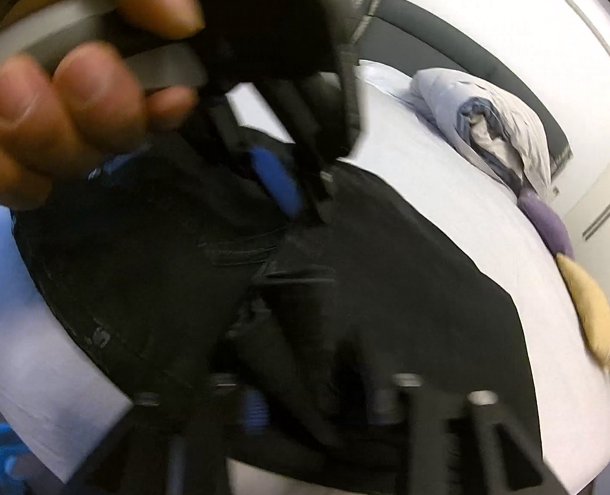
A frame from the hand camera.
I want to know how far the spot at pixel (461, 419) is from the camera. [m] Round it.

It's 0.06 meters away.

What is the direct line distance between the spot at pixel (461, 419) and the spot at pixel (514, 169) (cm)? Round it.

155 centimeters or so.

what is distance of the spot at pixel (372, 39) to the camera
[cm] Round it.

I'd estimate 151 centimeters.

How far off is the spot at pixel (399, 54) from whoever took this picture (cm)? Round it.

I'd estimate 151 centimeters.

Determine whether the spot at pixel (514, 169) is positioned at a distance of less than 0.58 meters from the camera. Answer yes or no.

no

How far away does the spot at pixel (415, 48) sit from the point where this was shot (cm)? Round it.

It's about 144 centimeters away.

